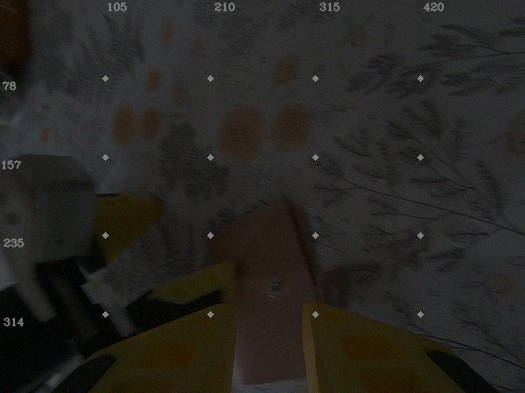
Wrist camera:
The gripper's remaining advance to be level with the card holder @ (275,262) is 98 mm.
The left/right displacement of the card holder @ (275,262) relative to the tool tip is 6 mm right.
